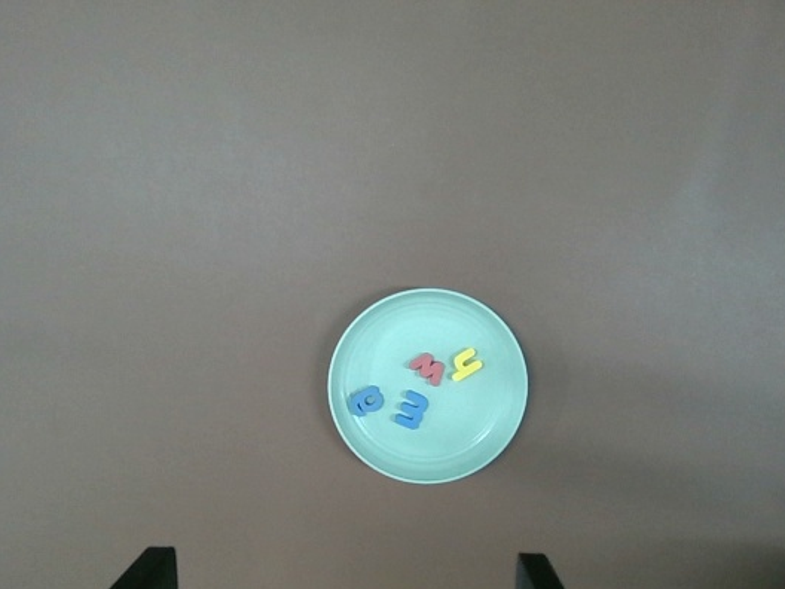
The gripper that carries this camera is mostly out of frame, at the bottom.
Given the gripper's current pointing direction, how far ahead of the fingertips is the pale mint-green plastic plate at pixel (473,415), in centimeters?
About 43 centimeters
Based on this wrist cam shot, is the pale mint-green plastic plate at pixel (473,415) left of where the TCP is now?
No
